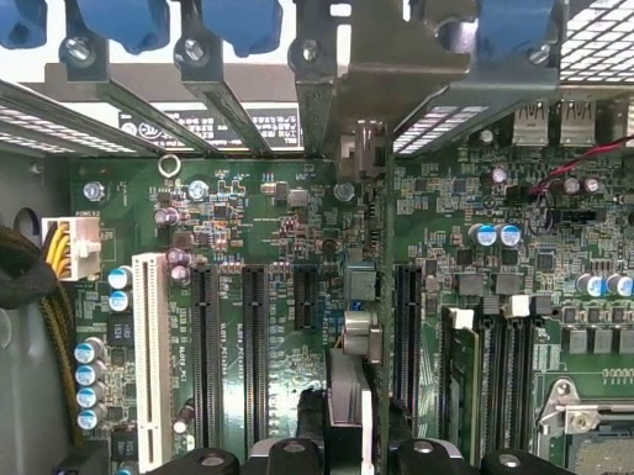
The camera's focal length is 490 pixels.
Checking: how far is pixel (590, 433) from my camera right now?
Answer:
About 19.9 centimeters from the camera.
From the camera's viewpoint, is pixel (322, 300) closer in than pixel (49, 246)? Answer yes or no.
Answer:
no
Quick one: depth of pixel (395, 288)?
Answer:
Looks like 19.5 centimeters.
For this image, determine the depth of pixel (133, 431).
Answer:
Depth: 19.7 centimeters.
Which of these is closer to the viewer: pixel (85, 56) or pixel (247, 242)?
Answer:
Pixel (85, 56) is in front.
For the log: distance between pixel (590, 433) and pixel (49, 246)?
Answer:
Somewhere around 22.4 centimeters.
